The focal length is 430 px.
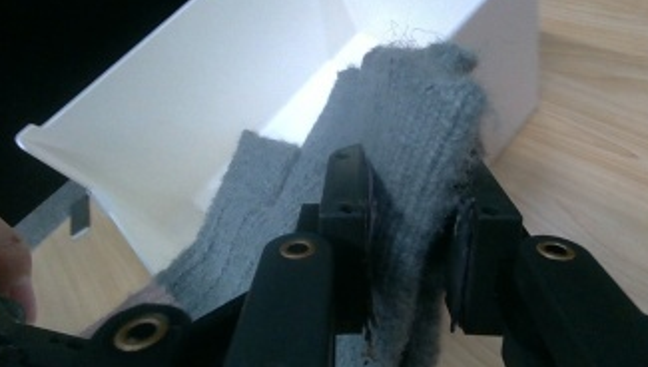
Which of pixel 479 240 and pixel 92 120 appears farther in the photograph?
pixel 92 120

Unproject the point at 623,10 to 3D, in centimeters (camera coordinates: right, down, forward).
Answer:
(25.5, -14.7, 34.2)

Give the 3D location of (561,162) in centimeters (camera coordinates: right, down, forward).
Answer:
(17.1, -1.5, 29.8)

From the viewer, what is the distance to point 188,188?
40.1 cm

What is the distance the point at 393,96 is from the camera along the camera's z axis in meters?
0.113

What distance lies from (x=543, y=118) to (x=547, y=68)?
0.053m

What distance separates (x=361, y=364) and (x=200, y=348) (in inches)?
1.66

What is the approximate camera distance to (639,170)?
0.273 m

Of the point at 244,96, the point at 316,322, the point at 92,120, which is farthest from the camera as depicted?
the point at 244,96

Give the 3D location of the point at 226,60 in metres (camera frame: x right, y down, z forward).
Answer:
(-0.081, -0.103, 0.366)

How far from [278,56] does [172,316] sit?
0.362 meters

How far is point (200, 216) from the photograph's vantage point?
0.394 meters

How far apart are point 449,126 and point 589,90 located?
29.1cm

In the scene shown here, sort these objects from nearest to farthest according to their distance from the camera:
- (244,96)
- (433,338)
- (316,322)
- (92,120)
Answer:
(316,322) → (433,338) → (92,120) → (244,96)

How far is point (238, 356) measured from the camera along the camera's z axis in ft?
0.172

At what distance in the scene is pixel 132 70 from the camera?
325mm

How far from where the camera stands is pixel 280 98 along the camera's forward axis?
42.0cm

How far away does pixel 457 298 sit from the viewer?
0.081 m

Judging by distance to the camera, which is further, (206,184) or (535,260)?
(206,184)

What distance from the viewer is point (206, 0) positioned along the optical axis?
1.091 feet

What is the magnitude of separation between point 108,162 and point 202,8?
0.138 m

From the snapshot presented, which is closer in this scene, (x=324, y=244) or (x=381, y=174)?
(x=324, y=244)

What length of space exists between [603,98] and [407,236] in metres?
0.302
